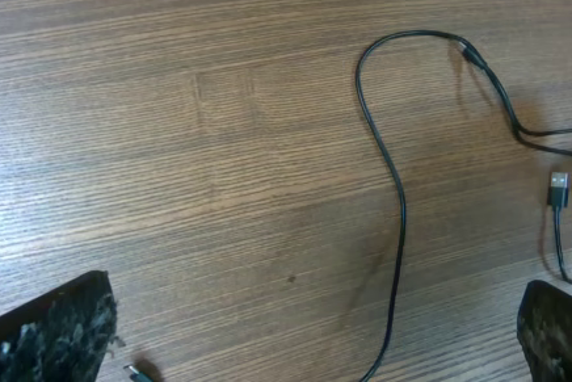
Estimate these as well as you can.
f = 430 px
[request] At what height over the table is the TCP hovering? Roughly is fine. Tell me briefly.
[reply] The drop is 20 centimetres.
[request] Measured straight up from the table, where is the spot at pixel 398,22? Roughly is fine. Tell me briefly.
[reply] Its height is 0 centimetres.
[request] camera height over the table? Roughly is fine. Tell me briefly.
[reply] It's 30 centimetres up.
